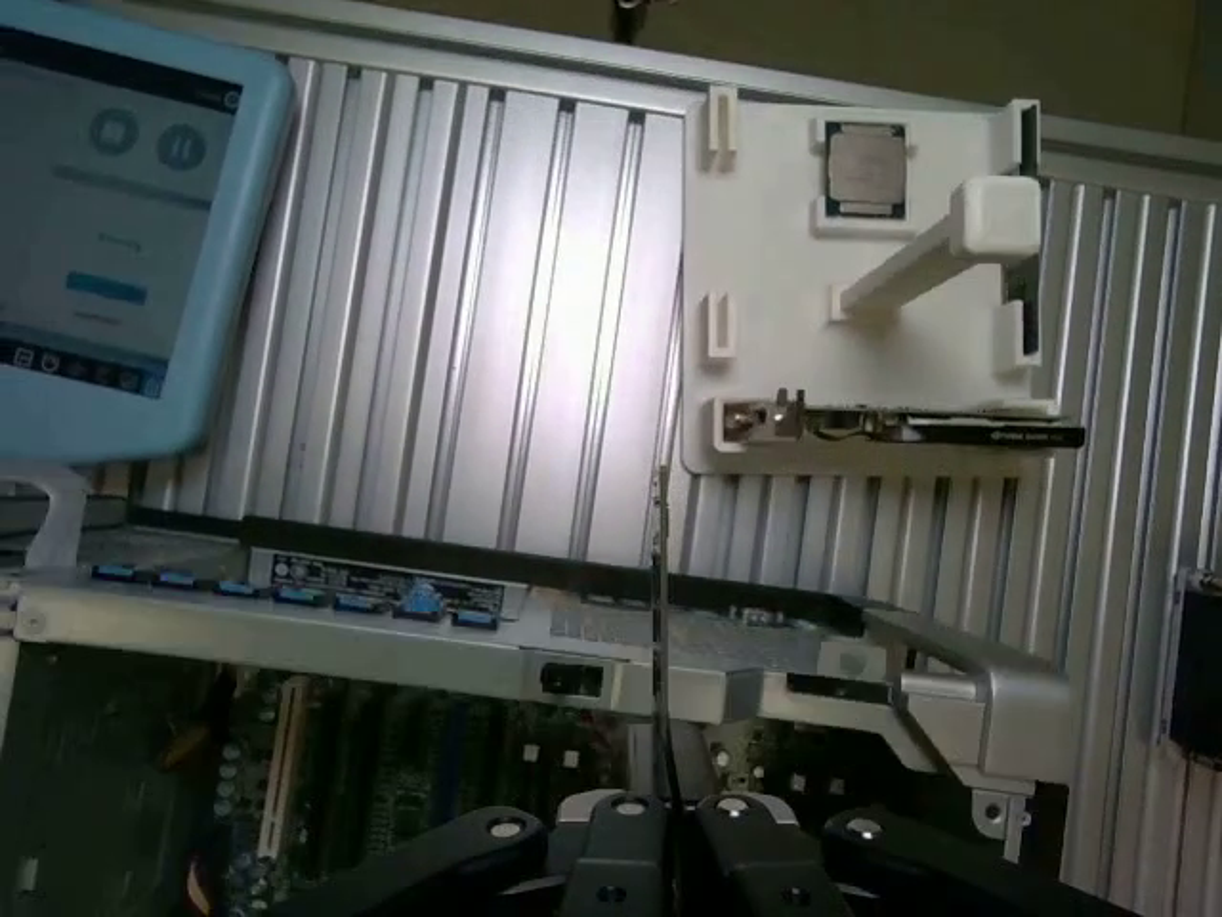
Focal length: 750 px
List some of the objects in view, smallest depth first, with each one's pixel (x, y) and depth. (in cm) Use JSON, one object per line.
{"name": "black plastic part", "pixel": [619, 870], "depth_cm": 9.0}
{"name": "black plastic part", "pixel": [455, 868], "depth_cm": 9.1}
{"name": "black plastic part", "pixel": [764, 866], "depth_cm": 9.1}
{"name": "black plastic part", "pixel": [905, 862], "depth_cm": 9.4}
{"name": "black plastic part", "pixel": [564, 679], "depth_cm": 24.0}
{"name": "black plastic part", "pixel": [104, 572], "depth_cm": 25.0}
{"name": "black plastic part", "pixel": [174, 579], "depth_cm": 25.2}
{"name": "black plastic part", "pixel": [228, 589], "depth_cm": 25.4}
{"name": "black plastic part", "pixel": [342, 602], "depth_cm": 25.7}
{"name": "black plastic part", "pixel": [302, 597], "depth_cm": 25.9}
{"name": "black plastic part", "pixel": [808, 684], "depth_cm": 26.0}
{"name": "black plastic part", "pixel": [463, 618], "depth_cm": 26.6}
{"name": "white plastic holder", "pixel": [995, 220], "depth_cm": 27.5}
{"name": "open silver computer case", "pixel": [197, 715], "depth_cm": 31.8}
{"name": "light blue tablet", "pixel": [138, 163], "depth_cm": 37.4}
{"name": "black plastic part", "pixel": [623, 585], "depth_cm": 39.5}
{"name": "black plastic part", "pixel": [1196, 723], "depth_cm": 39.7}
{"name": "computer processor chip", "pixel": [865, 176], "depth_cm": 40.8}

